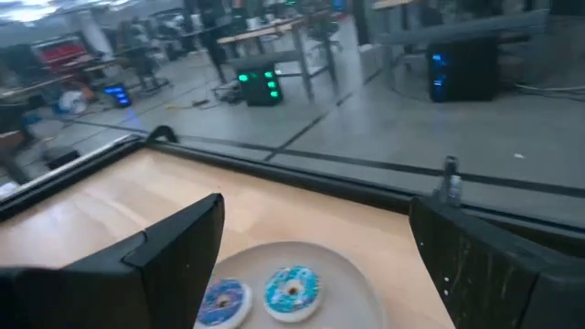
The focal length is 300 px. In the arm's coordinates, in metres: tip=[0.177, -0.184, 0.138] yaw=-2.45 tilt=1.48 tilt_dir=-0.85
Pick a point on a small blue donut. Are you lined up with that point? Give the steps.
Small blue donut: at (293, 287)
Where the gripper would land if lowered vertically: below the image
Error right in the image ≈ -0.044 m
Error up in the image ≈ 0.087 m
Image right, in the arm's axes = (cos(yaw), sin(yaw)) = (cos(-2.45), sin(-2.45)) = (-0.770, -0.638)
Image up, in the arm's axes = (-sin(yaw), cos(yaw)) = (0.638, -0.770)
Move = error right · image right + error up · image up = -0.044 · (-0.770, -0.638) + 0.087 · (0.638, -0.770) = (0.089, -0.039) m
Target = tip + move = (0.177, -0.184) + (0.089, -0.039) = (0.266, -0.223) m
Distance to move = √(0.089² + (-0.039)²) = 0.097 m
Lined up (within 0.02 m)? 0.097 ≥ 0.02, so no
